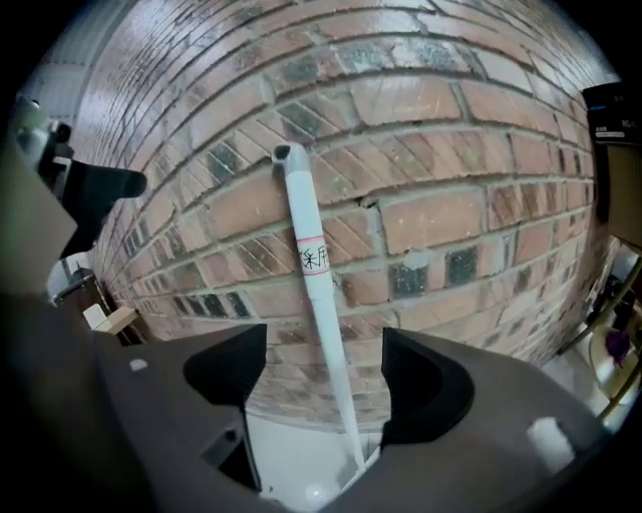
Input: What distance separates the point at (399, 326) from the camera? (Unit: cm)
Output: 17.0 cm.
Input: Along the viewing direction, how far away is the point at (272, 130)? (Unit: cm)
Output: 11.8 cm.
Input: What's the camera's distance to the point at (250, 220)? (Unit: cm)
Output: 15.3 cm.
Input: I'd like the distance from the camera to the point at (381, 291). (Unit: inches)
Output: 6.2 in.
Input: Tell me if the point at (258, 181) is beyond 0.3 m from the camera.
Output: No.
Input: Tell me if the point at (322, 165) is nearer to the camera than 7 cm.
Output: No.
